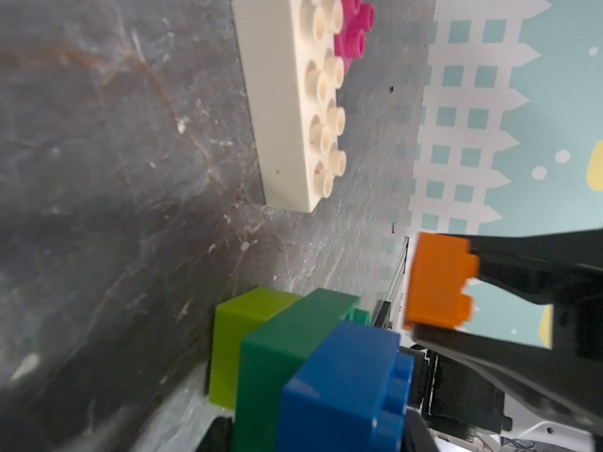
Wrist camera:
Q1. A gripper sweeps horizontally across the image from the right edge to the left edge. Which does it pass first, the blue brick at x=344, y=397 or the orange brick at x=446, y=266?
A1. The orange brick

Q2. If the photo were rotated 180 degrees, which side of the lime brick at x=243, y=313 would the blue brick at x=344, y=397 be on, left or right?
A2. Left

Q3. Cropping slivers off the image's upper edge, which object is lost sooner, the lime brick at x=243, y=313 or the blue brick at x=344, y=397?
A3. The lime brick

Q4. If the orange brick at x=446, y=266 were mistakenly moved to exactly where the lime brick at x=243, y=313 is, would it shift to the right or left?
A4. Left

